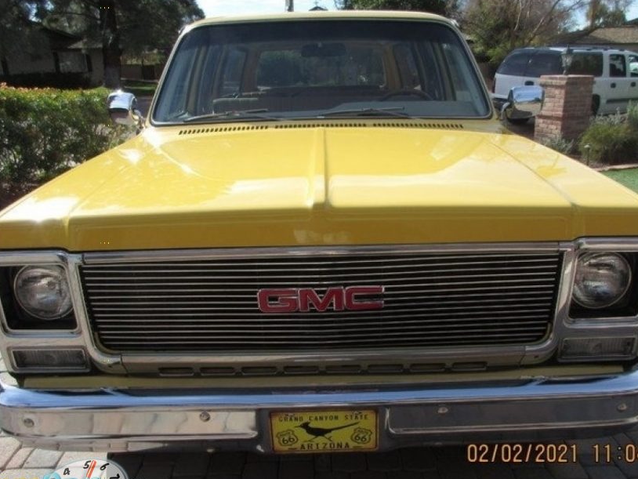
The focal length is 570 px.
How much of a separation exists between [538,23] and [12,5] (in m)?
26.5

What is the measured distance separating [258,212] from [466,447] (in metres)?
1.52

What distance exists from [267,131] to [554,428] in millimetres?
1839

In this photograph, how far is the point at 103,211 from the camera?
72.8 inches

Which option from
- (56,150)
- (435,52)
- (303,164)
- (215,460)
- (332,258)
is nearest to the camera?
(332,258)

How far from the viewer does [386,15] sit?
3.42 meters

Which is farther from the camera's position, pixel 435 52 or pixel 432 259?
pixel 435 52

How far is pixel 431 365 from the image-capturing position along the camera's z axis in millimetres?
1979

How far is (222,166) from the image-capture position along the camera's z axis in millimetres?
2268

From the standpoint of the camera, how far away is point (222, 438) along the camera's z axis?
6.19 feet

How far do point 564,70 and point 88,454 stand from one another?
39.9 ft

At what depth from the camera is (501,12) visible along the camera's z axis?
3138cm

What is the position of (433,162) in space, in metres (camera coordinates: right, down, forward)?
(0.45, -0.30, 2.27)

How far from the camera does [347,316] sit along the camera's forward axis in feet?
6.15

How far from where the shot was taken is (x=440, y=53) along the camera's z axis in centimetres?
339

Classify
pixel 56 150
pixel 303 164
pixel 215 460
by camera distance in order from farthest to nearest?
pixel 56 150 → pixel 215 460 → pixel 303 164

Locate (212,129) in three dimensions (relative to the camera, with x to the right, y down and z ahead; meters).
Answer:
(-0.55, -0.57, 2.97)

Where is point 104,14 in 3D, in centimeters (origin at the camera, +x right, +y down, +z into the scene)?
(-1061, -1113, 2862)

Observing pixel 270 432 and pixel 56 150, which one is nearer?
pixel 270 432

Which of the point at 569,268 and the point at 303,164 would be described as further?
the point at 303,164

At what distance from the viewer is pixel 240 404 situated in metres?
1.84

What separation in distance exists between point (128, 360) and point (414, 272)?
39.8 inches

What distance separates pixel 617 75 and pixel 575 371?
13.7 meters
